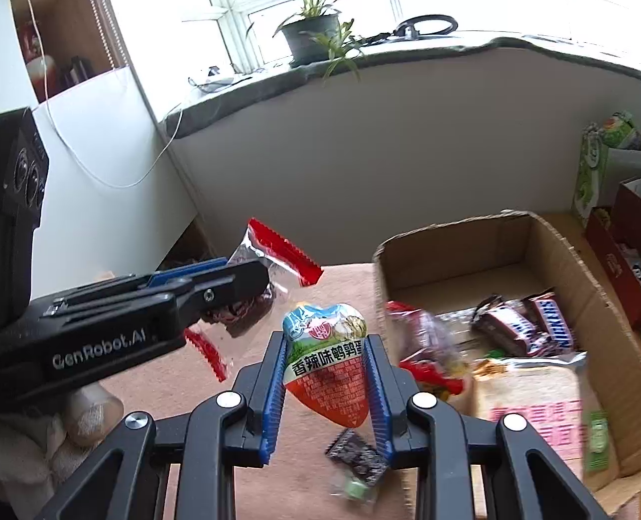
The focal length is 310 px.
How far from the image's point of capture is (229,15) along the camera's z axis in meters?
1.046

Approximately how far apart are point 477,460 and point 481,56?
699mm

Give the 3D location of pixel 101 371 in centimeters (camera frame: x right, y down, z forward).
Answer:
(-6.7, 3.4, 7.2)

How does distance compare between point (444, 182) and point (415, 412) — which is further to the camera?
point (444, 182)

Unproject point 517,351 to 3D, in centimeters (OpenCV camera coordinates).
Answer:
(15.1, 7.0, 19.3)

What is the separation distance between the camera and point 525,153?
0.589 m

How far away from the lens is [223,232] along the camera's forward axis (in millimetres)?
945

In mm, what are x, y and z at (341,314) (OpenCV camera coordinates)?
(8, 21, 119)

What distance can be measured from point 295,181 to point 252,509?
0.718m

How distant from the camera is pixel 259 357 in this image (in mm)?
289

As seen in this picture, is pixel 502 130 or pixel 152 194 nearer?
pixel 502 130

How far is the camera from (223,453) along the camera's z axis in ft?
0.193

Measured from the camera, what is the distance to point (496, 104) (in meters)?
0.535

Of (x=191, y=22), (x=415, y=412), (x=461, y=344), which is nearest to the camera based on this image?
(x=415, y=412)

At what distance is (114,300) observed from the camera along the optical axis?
0.308ft

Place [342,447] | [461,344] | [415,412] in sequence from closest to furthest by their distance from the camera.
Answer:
[415,412] → [342,447] → [461,344]

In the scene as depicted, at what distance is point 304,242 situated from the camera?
0.906 m

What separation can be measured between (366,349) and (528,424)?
0.207 ft

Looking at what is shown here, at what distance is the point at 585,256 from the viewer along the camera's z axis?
1.723ft

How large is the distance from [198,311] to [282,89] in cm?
64.2

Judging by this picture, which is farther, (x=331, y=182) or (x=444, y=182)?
(x=331, y=182)

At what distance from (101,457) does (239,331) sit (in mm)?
114

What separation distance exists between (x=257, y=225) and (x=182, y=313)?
0.088m
